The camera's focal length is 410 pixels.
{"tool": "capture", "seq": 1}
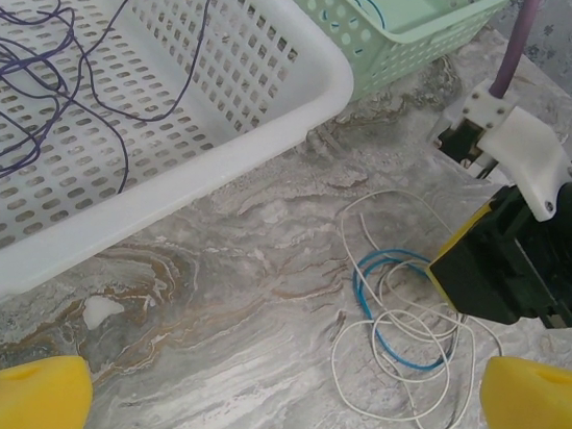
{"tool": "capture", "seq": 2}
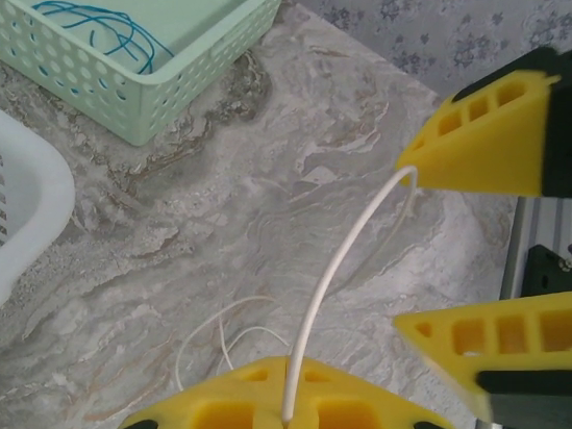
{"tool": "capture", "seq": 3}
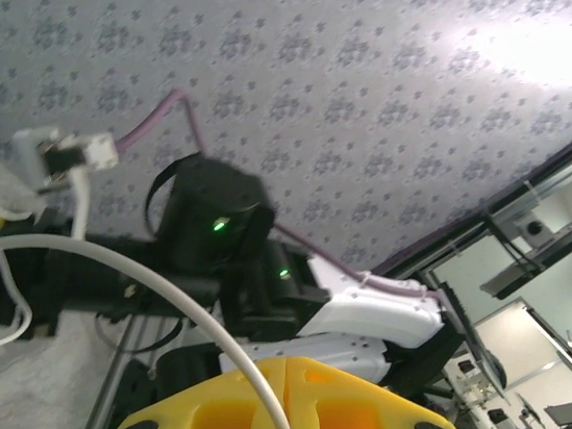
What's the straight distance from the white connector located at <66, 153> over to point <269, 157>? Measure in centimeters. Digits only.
44.8

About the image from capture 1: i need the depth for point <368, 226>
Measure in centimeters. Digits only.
32.1

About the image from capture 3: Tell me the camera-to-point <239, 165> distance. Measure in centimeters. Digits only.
67.5

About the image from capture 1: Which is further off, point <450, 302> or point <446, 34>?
point <446, 34>

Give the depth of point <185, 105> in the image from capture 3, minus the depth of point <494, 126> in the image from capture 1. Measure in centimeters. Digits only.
41.2

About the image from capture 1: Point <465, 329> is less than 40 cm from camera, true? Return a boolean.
true

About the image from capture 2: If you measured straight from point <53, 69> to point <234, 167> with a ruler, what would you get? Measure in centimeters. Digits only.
15.3

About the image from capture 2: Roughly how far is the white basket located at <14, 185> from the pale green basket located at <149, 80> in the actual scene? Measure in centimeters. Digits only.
10.6

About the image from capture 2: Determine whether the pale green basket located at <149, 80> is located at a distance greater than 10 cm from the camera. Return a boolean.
true

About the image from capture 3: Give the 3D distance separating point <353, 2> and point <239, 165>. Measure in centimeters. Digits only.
29.4

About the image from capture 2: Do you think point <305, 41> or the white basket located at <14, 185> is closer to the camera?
white basket located at <14, 185>

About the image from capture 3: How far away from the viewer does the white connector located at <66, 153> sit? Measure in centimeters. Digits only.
24.0

